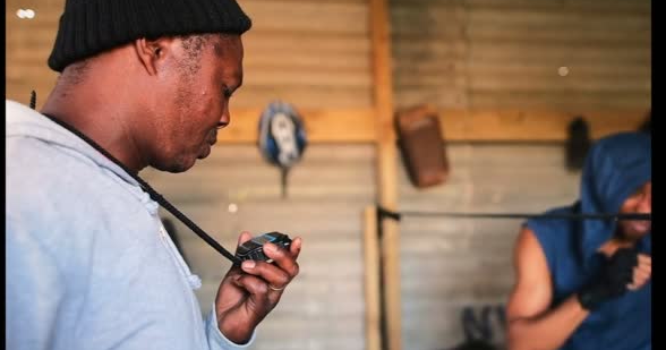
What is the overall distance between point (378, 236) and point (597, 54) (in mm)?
2312

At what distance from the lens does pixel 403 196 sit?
5.01 m

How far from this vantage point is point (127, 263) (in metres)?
0.93

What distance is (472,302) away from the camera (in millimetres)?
5038

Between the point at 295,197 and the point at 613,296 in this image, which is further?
the point at 295,197

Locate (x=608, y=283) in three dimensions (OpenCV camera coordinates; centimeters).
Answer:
(116, 46, 283)

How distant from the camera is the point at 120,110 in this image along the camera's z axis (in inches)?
42.3

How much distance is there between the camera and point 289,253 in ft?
4.24

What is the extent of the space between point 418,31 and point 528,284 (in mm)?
2542

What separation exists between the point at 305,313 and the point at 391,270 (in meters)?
0.69

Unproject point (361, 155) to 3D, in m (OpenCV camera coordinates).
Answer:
(0.21, -0.14, 4.87)

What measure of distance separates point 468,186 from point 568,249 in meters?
2.03

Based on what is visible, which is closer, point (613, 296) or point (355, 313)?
point (613, 296)

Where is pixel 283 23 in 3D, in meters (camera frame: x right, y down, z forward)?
(-0.35, -1.08, 4.80)

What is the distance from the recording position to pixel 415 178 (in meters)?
4.93

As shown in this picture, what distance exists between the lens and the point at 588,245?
3.04 metres

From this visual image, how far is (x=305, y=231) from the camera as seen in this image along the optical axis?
482cm

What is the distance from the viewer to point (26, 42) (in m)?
4.48

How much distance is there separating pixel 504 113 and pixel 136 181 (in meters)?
4.26

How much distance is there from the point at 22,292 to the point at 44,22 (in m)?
4.15

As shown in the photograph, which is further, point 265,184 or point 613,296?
point 265,184
